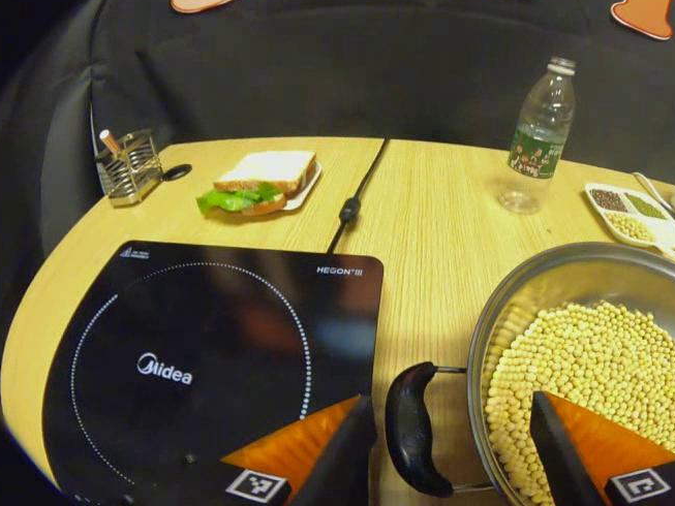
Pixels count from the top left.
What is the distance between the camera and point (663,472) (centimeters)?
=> 3.3 cm
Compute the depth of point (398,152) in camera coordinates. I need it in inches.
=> 17.9 in
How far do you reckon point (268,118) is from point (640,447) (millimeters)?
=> 640 mm
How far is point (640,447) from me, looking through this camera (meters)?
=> 0.052 m
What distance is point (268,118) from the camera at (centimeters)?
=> 54.5 cm
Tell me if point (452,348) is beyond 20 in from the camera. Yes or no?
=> no
